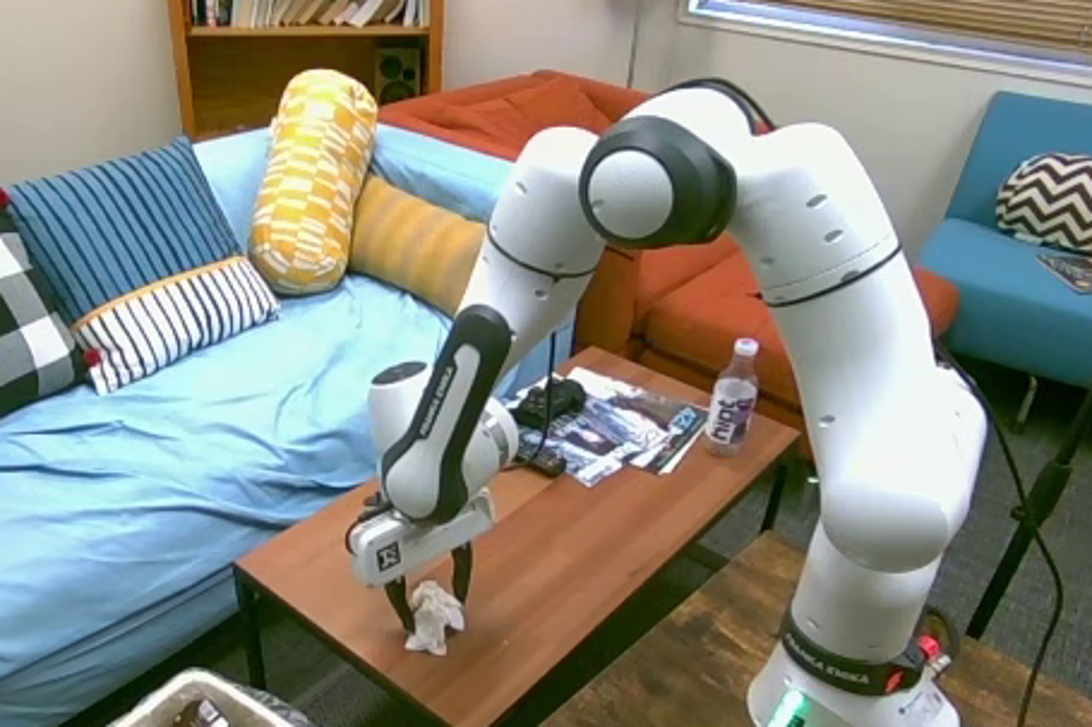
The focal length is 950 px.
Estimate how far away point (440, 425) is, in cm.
94.8
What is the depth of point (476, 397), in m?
0.92
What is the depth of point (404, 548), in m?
1.16
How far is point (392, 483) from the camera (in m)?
1.00
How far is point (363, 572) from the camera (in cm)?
113.3
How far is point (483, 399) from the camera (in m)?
0.92
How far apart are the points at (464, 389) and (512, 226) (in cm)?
16.0
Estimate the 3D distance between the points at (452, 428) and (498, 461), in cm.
11.2
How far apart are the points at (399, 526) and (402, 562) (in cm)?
5.0
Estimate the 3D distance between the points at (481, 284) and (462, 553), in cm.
42.7
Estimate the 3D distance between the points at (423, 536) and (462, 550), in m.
0.08
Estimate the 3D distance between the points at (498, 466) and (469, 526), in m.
0.18
